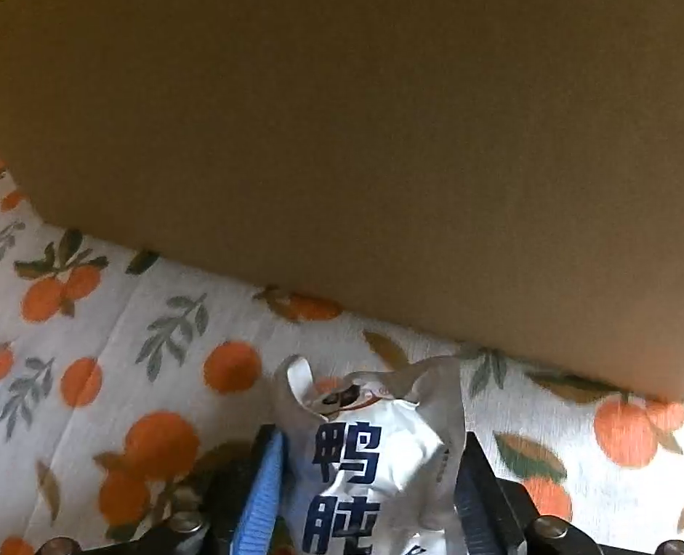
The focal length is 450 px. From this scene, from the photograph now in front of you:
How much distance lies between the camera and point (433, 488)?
9.7cm

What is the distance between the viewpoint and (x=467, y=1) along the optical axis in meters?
0.059

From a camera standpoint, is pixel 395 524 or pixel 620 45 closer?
pixel 620 45

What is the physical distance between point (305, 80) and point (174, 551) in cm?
9.1

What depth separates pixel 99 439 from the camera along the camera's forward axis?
12.9 centimetres

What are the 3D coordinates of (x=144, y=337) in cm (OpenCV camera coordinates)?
(-7.3, 2.1, 15.2)

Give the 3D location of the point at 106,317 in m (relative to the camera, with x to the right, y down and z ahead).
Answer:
(-0.093, 0.014, 0.159)

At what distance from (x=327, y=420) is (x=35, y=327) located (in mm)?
139

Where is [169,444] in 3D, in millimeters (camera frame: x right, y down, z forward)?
(-55, 52, 127)

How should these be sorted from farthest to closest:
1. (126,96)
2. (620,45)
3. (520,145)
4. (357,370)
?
(357,370) > (126,96) > (520,145) > (620,45)

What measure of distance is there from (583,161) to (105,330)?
0.165 metres

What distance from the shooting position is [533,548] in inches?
2.58

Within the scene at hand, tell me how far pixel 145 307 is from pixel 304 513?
0.336 feet

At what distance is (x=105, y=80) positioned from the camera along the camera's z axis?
99 mm

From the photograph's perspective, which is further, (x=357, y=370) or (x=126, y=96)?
(x=357, y=370)

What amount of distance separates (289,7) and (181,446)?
0.404 ft

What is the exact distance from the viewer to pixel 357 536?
0.304ft

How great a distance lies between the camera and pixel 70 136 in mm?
126

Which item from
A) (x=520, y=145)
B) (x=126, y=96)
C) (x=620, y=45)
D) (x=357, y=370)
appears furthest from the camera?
(x=357, y=370)

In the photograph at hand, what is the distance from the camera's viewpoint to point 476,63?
67 mm

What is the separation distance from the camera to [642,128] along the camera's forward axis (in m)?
0.062

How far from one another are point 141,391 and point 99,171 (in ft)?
0.256

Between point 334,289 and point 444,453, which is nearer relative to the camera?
point 444,453
